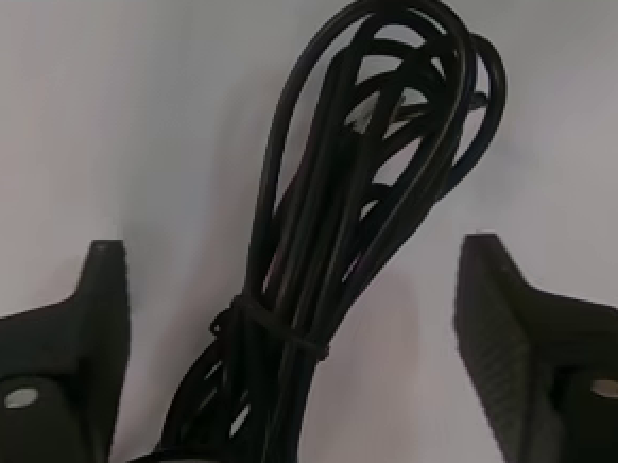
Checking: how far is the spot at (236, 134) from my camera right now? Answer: roughly 183 mm
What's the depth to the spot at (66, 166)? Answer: roughly 173 mm
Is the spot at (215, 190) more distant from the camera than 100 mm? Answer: yes
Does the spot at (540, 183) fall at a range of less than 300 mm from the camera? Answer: yes
